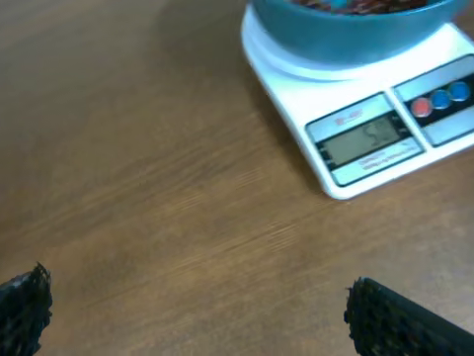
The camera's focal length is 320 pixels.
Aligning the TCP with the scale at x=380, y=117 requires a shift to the right.
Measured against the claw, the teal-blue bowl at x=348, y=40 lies right.
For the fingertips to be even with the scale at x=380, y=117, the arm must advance seventeen centimetres.
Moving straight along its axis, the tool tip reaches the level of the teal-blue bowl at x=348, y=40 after fifteen centimetres.
